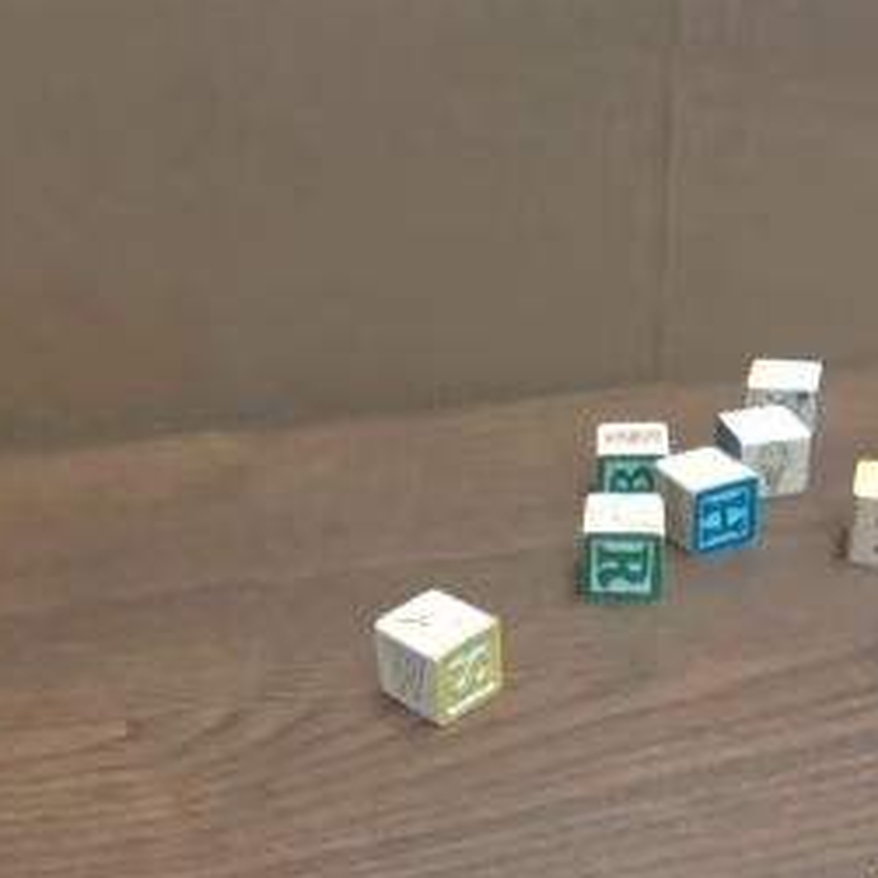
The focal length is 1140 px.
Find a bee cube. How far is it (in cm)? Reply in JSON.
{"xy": [439, 638], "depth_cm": 37.7}
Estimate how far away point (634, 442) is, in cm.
48.9
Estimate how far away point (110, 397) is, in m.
0.641
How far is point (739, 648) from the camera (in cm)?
40.5
